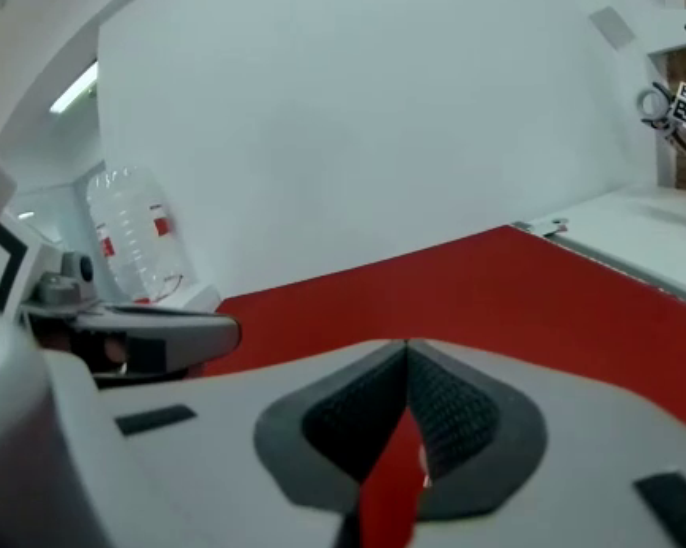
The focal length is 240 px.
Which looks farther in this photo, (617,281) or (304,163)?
(304,163)

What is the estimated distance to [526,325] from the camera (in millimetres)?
381

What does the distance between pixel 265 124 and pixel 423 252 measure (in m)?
0.700

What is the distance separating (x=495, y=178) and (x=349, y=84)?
624 mm

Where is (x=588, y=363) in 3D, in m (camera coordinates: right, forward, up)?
(0.367, 0.255, -0.167)

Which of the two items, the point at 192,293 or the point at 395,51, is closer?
the point at 395,51

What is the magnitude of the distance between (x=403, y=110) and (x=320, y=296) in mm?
665

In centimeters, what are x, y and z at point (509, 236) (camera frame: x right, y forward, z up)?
(57.1, 69.6, 11.2)

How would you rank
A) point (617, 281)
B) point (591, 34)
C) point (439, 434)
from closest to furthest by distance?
1. point (439, 434)
2. point (617, 281)
3. point (591, 34)

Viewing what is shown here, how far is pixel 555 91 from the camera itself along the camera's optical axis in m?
0.536

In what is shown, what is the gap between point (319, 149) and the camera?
0.725 metres

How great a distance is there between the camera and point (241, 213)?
827 mm

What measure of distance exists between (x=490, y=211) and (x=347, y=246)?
0.556 metres

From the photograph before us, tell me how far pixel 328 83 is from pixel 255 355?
32.10 inches

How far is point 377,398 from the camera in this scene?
0.299ft

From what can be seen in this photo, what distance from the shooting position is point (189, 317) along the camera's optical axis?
0.487 ft

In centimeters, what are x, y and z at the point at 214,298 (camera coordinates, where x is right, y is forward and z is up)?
(-49.6, 93.5, -10.5)

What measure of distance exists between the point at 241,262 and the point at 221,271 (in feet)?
0.333

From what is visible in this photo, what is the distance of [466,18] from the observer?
1.572 feet

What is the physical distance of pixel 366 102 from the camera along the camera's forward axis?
25.69 inches

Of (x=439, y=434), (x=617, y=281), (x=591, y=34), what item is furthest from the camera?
(x=591, y=34)

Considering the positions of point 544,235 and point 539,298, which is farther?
point 544,235

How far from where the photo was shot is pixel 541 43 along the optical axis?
0.460m
